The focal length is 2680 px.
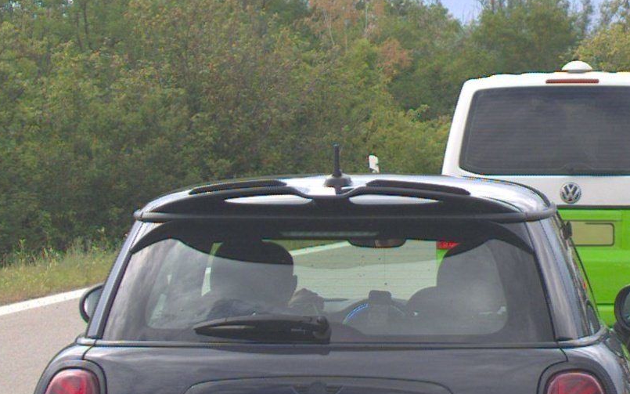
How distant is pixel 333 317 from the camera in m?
8.51

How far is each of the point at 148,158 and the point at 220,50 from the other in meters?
5.33

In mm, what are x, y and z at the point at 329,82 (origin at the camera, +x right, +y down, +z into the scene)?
(283, -2157, 50940)

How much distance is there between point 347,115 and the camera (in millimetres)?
49687

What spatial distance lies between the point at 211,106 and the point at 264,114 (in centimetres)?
94

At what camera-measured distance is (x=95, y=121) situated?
4330 centimetres

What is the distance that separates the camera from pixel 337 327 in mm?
8232

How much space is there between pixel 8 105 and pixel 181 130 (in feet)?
9.43

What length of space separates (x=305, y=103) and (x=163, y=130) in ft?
14.0

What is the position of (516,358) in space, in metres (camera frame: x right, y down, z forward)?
(0.49, 0.39, 6.54)

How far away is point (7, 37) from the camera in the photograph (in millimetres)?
48327

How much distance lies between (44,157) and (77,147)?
1.68 m

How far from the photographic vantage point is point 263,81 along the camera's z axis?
47.0 metres

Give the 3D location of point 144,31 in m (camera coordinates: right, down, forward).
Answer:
(-3.55, -3.41, 55.82)

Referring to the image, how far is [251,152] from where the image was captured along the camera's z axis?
46.8 metres

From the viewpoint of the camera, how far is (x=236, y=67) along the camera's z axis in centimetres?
4578

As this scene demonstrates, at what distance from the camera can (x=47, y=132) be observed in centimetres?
4244
